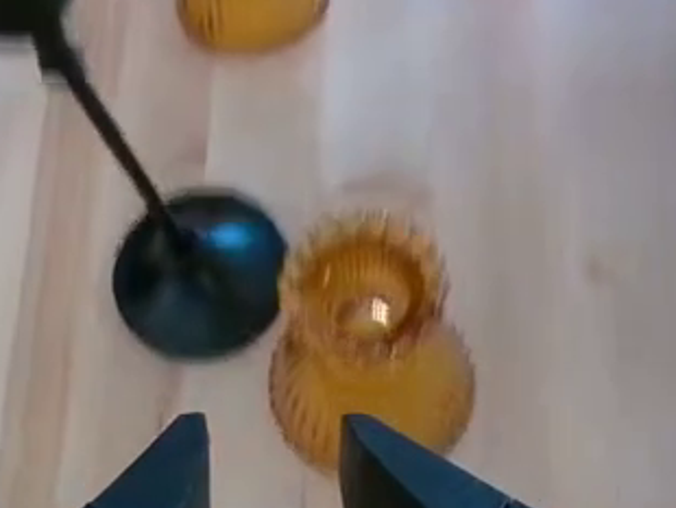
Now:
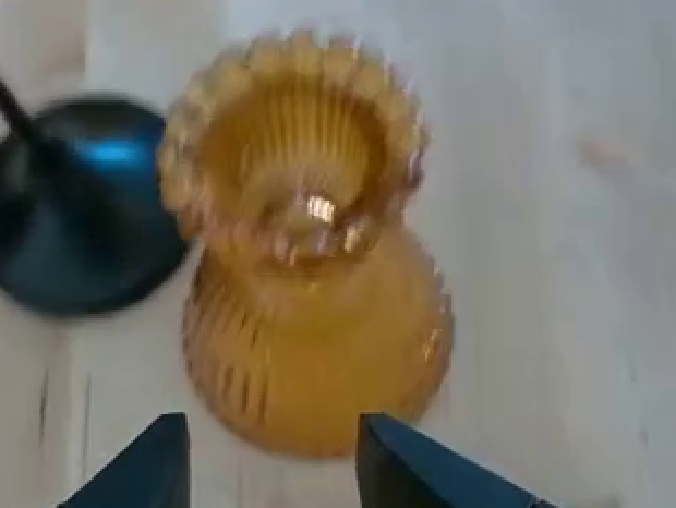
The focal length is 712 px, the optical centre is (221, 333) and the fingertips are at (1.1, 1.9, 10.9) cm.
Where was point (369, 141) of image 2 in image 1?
[413, 284]
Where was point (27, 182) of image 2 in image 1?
[160, 255]
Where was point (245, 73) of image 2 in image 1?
[335, 236]
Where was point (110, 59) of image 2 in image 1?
[225, 161]
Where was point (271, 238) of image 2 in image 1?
[346, 343]
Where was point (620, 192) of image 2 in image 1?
[614, 299]
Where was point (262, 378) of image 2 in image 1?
[328, 422]
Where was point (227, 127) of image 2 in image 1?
[320, 266]
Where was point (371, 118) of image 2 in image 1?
[415, 271]
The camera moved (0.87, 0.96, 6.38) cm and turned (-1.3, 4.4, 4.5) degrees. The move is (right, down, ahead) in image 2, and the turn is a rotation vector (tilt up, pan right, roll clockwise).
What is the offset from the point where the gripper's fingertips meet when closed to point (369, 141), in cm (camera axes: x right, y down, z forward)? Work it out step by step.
Match in image 1: (413, 284)
Lens distortion: small
Corrected for the turn = (413, 284) rotated by (1.3, -4.4, -4.5) degrees = (351, 256)
Disparity in y = 256 - 141 = 115 px
Pixels from centre = 256 - 333 = -77 px
Depth = (focal length * move down - pixels from centre * move ahead) / disparity = (712 * 0.96 - (-77) * 6.38) / 115 = (683.52 - (-491.26)) / 115 = 1174.78 / 115 = 10.2 cm
Right of the camera = (x - centre x) * depth / focal length = (369 - 221) * 10.2 / 712 = 2.1 cm
Down from the camera = (y - centre y) * depth / focal length = (141 - 333) * 10.2 / 712 = -2.8 cm
Offset = (right, down, depth) - fingertips = (2.1, -2.8, 10.2) - (1.1, 1.9, 10.9) = (1.0, -4.7, -0.7) cm
Between the fingers? no
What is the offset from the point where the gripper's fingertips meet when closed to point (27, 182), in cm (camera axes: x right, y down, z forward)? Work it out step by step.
Match in image 1: (160, 255)
Lens distortion: small
Corrected for the turn = (160, 255) rotated by (1.3, -4.4, -4.5) degrees = (98, 245)
Disparity in x = 98 - 27 = 71 px
Pixels from centre = 98 - 221 = -123 px
Depth = (focal length * move right - pixels from centre * move ahead) / disparity = (712 * 0.87 - (-123) * 6.38) / 71 = (619.44 - (-784.74)) / 71 = 1404.18 / 71 = 19.8 cm
Right of the camera = (x - centre x) * depth / focal length = (27 - 221) * 19.8 / 712 = -5.4 cm
Down from the camera = (y - centre y) * depth / focal length = (182 - 333) * 19.8 / 712 = -4.2 cm
Offset = (right, down, depth) - fingertips = (-5.4, -4.2, 19.8) - (1.1, 1.9, 10.9) = (-6.5, -6.1, 8.9) cm
Between the fingers? no
